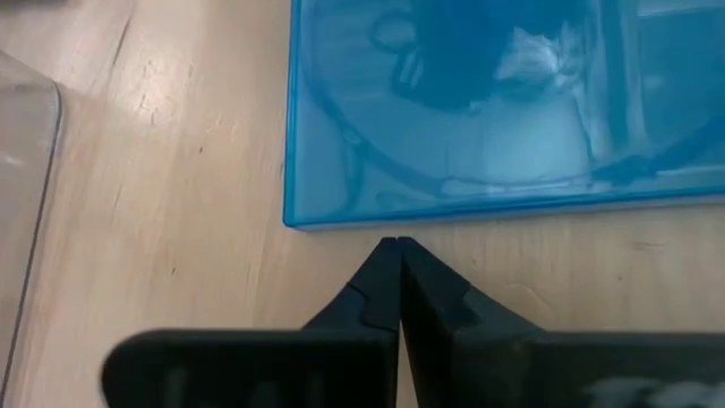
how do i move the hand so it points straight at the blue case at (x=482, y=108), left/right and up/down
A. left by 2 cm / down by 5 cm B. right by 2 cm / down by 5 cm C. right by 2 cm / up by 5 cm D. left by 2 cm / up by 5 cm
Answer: C.
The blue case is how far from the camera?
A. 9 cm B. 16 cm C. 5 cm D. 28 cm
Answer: A.
